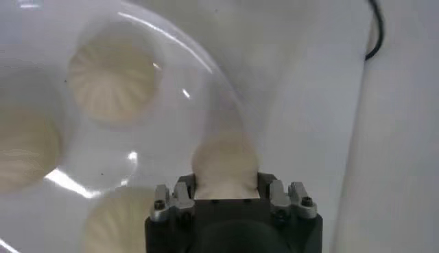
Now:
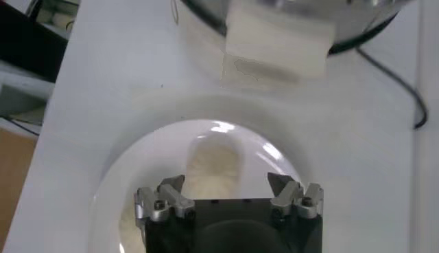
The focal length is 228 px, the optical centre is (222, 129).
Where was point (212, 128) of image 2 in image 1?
[116, 10]
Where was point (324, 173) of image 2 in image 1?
[269, 94]
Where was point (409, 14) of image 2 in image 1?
out of view
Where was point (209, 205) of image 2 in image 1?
on the gripper
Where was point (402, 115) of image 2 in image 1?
[358, 36]
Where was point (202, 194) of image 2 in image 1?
[102, 109]
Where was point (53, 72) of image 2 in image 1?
out of view
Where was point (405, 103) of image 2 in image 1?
[362, 23]
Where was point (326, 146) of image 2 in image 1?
[273, 60]
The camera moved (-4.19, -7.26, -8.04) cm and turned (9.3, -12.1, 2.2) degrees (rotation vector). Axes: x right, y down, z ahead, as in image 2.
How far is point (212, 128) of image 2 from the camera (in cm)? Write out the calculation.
Match in image 1: (116, 10)
Lens distortion: small
Without the rotation = (116, 10) rotated by (-9.3, 12.1, -2.2) degrees = (172, 63)
Disparity in y = 63 - 128 = -65 px
Pixels from centre = 63 - 129 = -66 px
Depth = (focal length * move down - pixels from centre * move ahead) / disparity = (228 * (-7.26) - (-66) * (-8.04)) / (-65) = (-1655.28 - 530.64) / (-65) = -2185.92 / (-65) = 33.6 cm
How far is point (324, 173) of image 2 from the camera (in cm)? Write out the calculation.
Match in image 1: (269, 94)
Lens distortion: small
Without the rotation = (269, 94) rotated by (-9.3, 12.1, -2.2) degrees = (321, 127)
Disparity in y = 127 - 173 = -46 px
Pixels from centre = 127 - 129 = -2 px
Depth = (focal length * move down - pixels from centre * move ahead) / disparity = (228 * (-7.26) - (-2) * (-8.04)) / (-46) = (-1655.28 - 16.08) / (-46) = -1671.36 / (-46) = 36.3 cm
